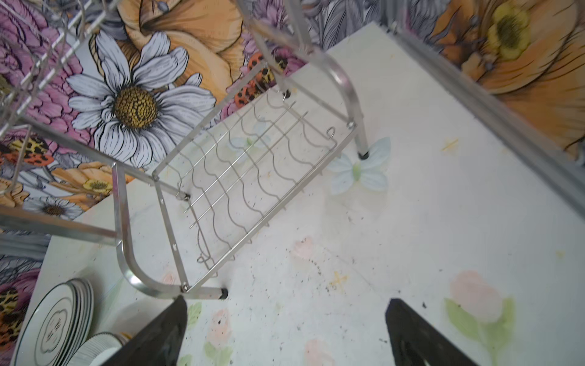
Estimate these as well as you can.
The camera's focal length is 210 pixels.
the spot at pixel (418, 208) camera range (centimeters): 26.7
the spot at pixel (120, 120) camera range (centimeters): 46.0
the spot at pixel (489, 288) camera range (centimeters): 21.4
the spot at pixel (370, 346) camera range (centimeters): 23.6
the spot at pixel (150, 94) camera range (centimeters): 43.8
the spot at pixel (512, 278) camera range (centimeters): 20.9
